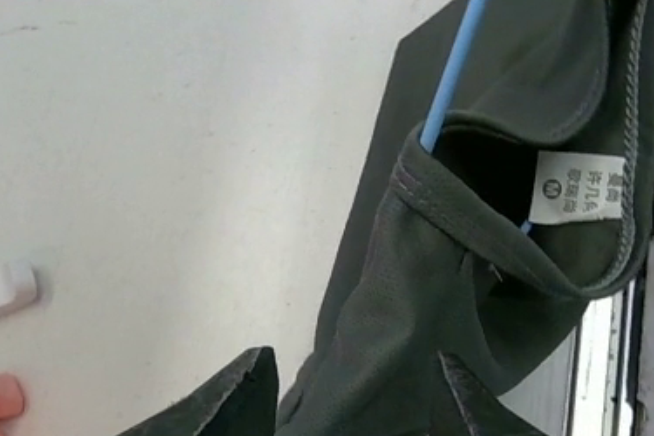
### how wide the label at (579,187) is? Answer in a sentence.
The real width of the label at (579,187) is roughly 2.9 cm.

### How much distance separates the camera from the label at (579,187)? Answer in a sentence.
The z-distance from the camera to the label at (579,187) is 23.2 cm.

